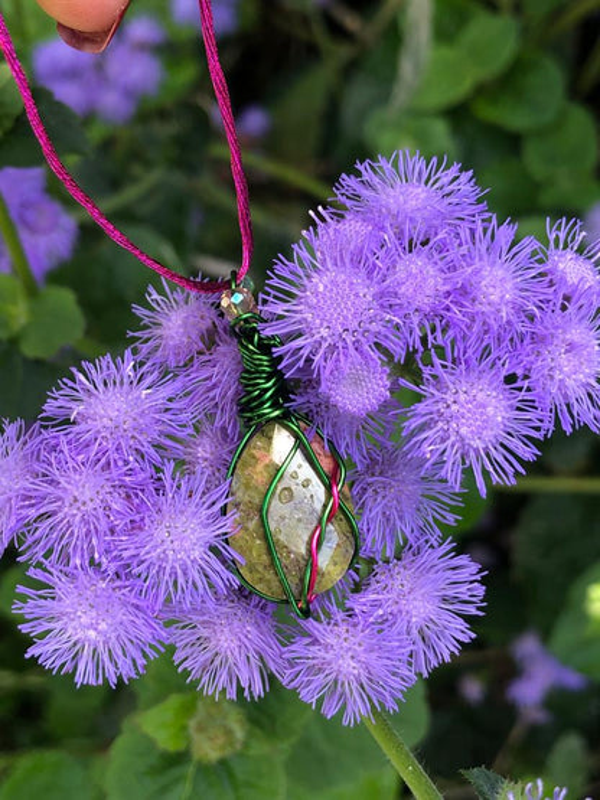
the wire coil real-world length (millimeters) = 12
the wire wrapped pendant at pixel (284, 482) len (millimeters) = 39
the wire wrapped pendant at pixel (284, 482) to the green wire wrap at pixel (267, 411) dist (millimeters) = 8
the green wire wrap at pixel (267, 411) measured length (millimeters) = 39
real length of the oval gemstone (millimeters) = 20
